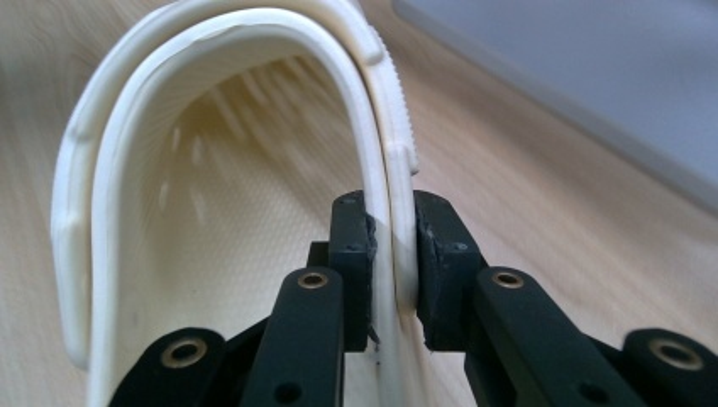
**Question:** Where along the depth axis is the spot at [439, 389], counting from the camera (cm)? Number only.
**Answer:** 13.4

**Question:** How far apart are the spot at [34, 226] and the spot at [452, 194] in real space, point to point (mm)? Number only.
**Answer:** 217

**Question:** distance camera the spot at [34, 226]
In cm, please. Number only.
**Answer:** 19.3

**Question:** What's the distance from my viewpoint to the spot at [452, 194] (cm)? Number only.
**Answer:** 17.3

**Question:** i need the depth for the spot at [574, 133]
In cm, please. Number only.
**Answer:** 18.2

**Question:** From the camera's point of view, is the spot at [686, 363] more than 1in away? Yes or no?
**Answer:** yes

